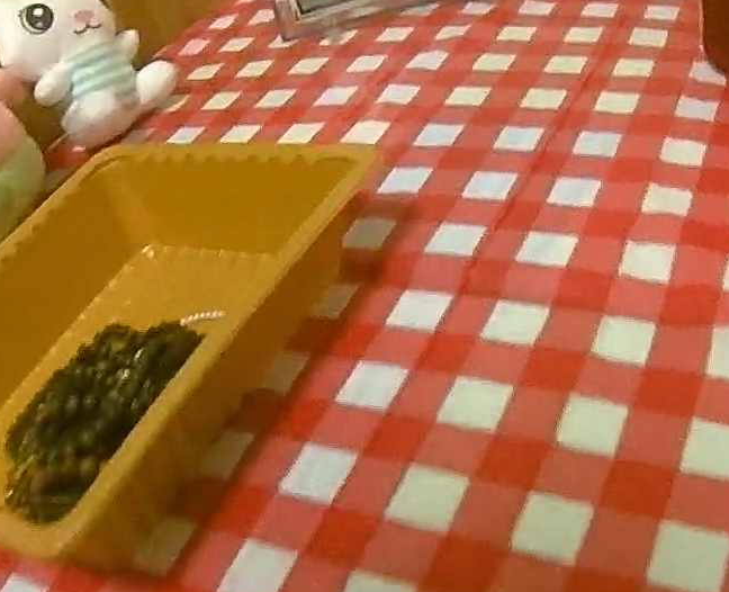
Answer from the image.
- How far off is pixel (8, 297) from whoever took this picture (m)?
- 0.469 m.
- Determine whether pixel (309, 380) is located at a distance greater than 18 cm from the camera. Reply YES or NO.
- YES.
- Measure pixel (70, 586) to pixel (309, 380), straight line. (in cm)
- 15.1 cm.
